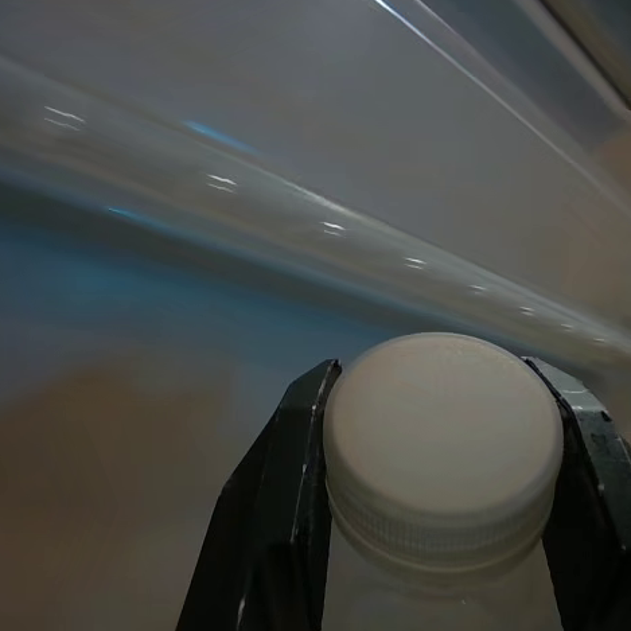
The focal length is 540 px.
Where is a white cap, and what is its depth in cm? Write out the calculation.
Location: (444, 428)
Opposite edges: (443, 334), (443, 573)
Size in pixels = 573 - 334 = 239 px
Actual size ≈ 3.6 cm
Depth = focal length × actual size / size in pixels = 540 × 3.6 / 239 = 8.1 cm
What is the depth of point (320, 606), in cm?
7.6
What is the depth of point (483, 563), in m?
0.074
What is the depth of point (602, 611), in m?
0.069
